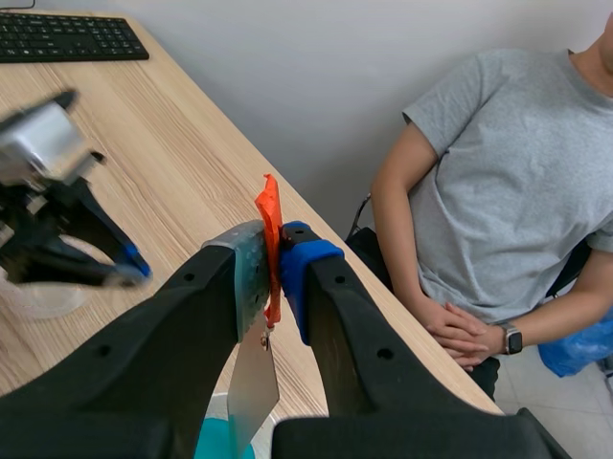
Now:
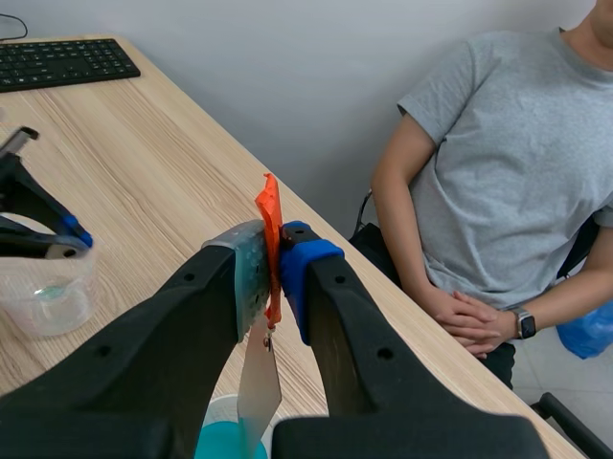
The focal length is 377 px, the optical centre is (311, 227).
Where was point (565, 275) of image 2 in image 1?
[554, 295]
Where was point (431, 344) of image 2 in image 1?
[422, 354]
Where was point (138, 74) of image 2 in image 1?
[146, 56]
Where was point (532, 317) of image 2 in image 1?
[519, 334]
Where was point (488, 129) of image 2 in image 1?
[491, 145]
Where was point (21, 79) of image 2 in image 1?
[26, 51]
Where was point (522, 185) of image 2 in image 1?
[520, 202]
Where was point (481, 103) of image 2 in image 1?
[486, 119]
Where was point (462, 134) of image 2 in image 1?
[464, 148]
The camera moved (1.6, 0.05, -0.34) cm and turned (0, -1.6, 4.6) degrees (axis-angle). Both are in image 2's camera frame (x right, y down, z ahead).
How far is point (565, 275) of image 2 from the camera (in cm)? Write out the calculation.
Match in image 1: (554, 295)
Lens distortion: small
Corrected for the turn = (554, 295) rotated by (0, 1.6, -4.6) degrees = (574, 276)
Shift in x = 574 - 565 = 9 px, too small to triangulate
Depth ≈ 83.7 cm
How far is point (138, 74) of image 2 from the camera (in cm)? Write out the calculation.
Match in image 1: (146, 56)
Lens distortion: small
Corrected for the turn = (146, 56) rotated by (0, 1.6, -4.6) degrees = (145, 71)
Shift in x = 145 - 138 = 7 px, too small to triangulate
Depth ≈ 70.4 cm
